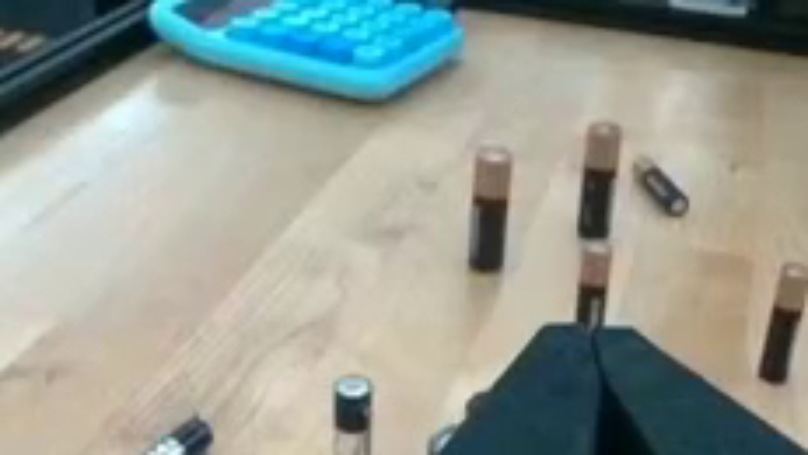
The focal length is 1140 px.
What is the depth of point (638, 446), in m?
0.082
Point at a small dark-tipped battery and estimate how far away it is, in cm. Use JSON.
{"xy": [792, 288], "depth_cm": 37.9}
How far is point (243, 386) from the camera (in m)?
0.370
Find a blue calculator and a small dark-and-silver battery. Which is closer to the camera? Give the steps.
Blue calculator: pixel (348, 40), depth ≈ 60.5 cm
Small dark-and-silver battery: pixel (348, 393), depth ≈ 29.9 cm
Comparison: 29.9 < 60.5
Answer: small dark-and-silver battery
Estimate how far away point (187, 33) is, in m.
0.616
